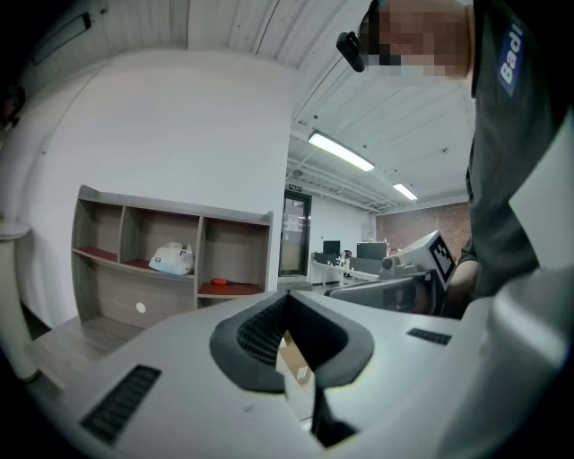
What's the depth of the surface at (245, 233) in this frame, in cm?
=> roughly 59.5 centimetres
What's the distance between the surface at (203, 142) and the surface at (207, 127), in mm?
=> roughly 105 millimetres
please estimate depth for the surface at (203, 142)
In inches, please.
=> roughly 21.5 inches
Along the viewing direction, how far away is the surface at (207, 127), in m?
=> roughly 0.557 metres
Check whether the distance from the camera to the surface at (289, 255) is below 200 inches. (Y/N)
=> Y
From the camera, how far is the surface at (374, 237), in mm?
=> roughly 4967 millimetres
